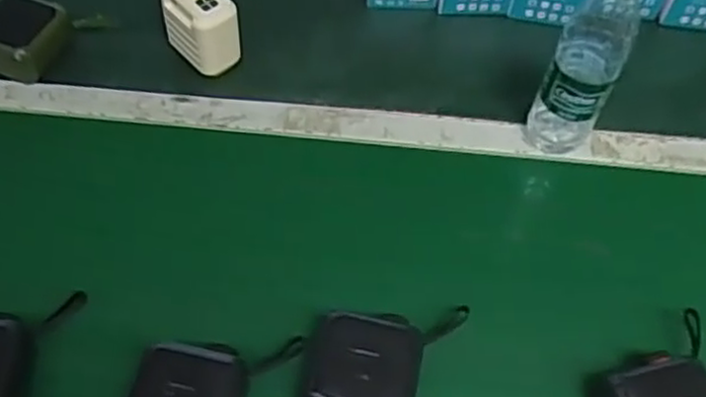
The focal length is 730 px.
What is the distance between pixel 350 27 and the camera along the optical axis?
895 mm

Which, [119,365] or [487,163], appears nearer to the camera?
[119,365]

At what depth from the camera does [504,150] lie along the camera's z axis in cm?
79.8

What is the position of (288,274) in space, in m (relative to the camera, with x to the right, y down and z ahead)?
(-0.074, 0.087, 0.838)

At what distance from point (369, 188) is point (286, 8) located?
244mm

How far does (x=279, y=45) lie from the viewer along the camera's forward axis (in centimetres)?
86.0

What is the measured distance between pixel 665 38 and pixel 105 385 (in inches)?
29.55

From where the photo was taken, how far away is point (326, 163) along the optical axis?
0.86 meters

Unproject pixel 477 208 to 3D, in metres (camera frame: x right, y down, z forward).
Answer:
(0.151, 0.012, 0.899)

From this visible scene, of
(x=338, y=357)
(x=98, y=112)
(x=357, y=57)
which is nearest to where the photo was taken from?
(x=338, y=357)

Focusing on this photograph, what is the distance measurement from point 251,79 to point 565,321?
0.47 m

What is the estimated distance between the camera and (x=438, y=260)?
2.948ft

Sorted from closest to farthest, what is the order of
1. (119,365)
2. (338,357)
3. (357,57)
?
(338,357) → (119,365) → (357,57)

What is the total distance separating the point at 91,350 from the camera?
2.178 ft

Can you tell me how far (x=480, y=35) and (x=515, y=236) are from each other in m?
0.25

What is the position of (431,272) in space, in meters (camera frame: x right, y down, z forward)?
(0.095, 0.090, 0.898)

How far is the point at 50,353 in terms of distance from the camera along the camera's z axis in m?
0.64

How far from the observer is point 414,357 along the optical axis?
0.61m

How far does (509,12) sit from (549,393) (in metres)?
0.46

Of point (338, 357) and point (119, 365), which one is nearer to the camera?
point (338, 357)

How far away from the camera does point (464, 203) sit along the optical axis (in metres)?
0.90

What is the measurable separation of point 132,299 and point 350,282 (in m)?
0.27
